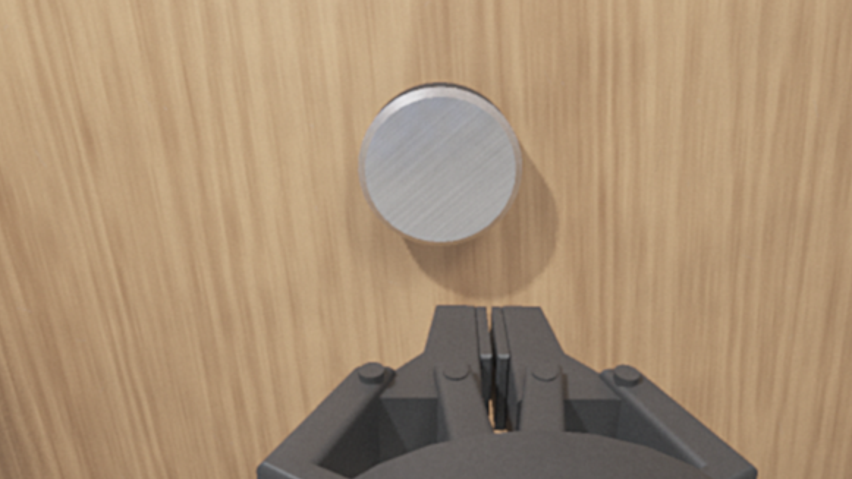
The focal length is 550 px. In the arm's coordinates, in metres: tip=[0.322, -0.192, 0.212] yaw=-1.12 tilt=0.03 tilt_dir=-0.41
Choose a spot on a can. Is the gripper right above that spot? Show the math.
Can: at (440, 164)
Where the gripper would land: (460, 170)
Offset right in the picture ≈ -0.010 m
Offset up in the picture ≈ 0.004 m
Picture right, in the arm's axes = (cos(yaw), sin(yaw)) = (cos(-1.12), sin(-1.12)) = (0.436, -0.900)
Picture up, in the arm's axes = (-sin(yaw), cos(yaw)) = (0.900, 0.436)
Move = offset right × picture right + offset up × picture up = -0.010 × (0.436, -0.900) + 0.004 × (0.900, 0.436) = (-0.001, 0.011) m
Target = tip + move = (0.322, -0.192) + (-0.001, 0.011) = (0.321, -0.181) m
Distance to move = √((-0.001)² + 0.011²) = 0.011 m
Lined up (within 0.02 m)? 0.011 < 0.02, so yes
